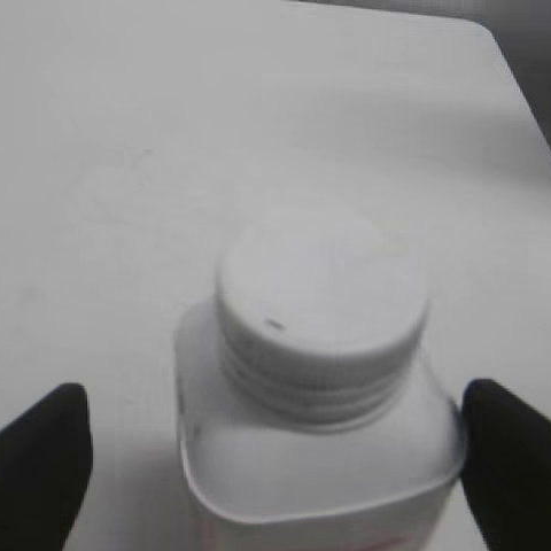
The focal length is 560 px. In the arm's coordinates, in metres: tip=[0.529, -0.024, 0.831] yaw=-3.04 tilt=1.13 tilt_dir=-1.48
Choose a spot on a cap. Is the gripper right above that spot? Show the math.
Cap: pixel (320, 301)
Going straight down, the gripper lands at: (274, 423)
Gap right in the picture ≈ 0.006 m
Gap up in the picture ≈ 0.006 m
Picture right, in the arm's axes = (cos(yaw), sin(yaw)) = (cos(-3.04), sin(-3.04)) = (-0.995, -0.101)
Picture up, in the arm's axes = (-sin(yaw), cos(yaw)) = (0.101, -0.995)
Move = gap right × picture right + gap up × picture up = 0.006 × (-0.995, -0.101) + 0.006 × (0.101, -0.995) = (-0.005, -0.007) m
Goal = tip + move = (0.529, -0.024) + (-0.005, -0.007) = (0.524, -0.031) m
Length of the move = √((-0.005)² + (-0.007)²) = 0.009 m
Lined up (within 0.02 m)? 0.009 < 0.02, so yes
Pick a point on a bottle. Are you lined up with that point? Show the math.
Bottle: pixel (318, 458)
Going straight down, the gripper lands at: (274, 423)
Gap right in the picture ≈ 0.007 m
Gap up in the picture ≈ -0.013 m
Picture right, in the arm's axes = (cos(yaw), sin(yaw)) = (cos(-3.04), sin(-3.04)) = (-0.995, -0.101)
Picture up, in the arm's axes = (-sin(yaw), cos(yaw)) = (0.101, -0.995)
Move = gap right × picture right + gap up × picture up = 0.007 × (-0.995, -0.101) + (-0.013) × (0.101, -0.995) = (-0.008, 0.012) m
Goal = tip + move = (0.529, -0.024) + (-0.008, 0.012) = (0.521, -0.012) m
Length of the move = √((-0.008)² + 0.012²) = 0.014 m
Lined up (within 0.02 m)? 0.014 < 0.02, so yes
